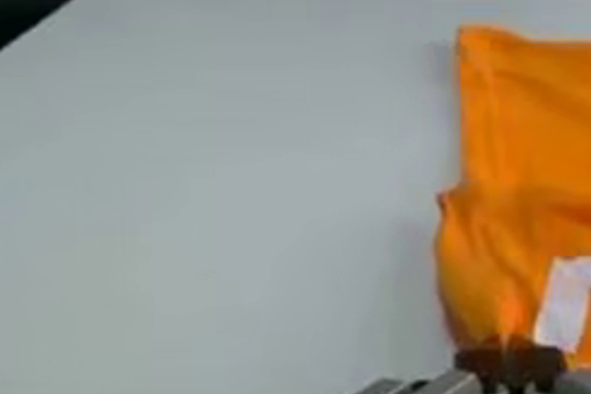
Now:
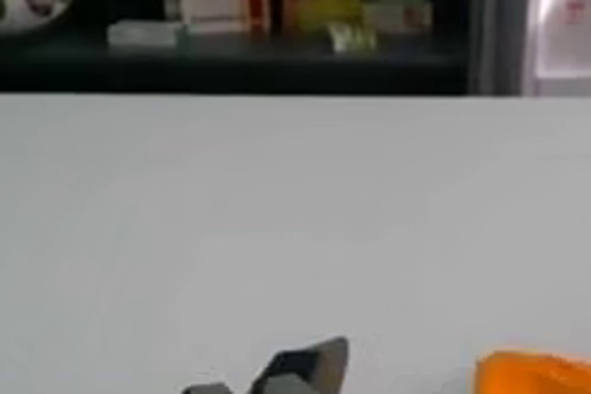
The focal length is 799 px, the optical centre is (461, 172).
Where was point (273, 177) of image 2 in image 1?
[357, 25]
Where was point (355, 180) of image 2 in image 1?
[421, 28]
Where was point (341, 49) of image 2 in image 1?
hidden
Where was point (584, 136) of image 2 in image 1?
out of view
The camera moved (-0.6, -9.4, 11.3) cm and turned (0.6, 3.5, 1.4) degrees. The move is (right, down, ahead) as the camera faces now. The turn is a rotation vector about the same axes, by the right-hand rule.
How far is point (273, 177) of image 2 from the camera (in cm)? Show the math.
In image 1: (357, 25)
Lens distortion: small
Without the rotation = (357, 25) rotated by (-0.6, -3.5, -1.4) degrees = (304, 35)
Shift in y = 35 - 177 = -142 px
Pixels from centre = 35 - 172 = -137 px
Depth = (focal length * move down - pixels from centre * move ahead) / shift = (799 * (-9.4) - (-137) * 11.3) / (-142) = (-7510.6 - (-1548.1)) / (-142) = -5962.5 / (-142) = 42.0 cm
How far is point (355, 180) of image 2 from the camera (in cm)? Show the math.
In image 1: (421, 28)
Lens distortion: small
Without the rotation = (421, 28) rotated by (-0.6, -3.5, -1.4) degrees = (369, 38)
Shift in y = 38 - 180 = -142 px
Pixels from centre = 38 - 172 = -134 px
Depth = (focal length * move down - pixels from centre * move ahead) / shift = (799 * (-9.4) - (-134) * 11.3) / (-142) = (-7510.6 - (-1514.2)) / (-142) = -5996.4 / (-142) = 42.2 cm
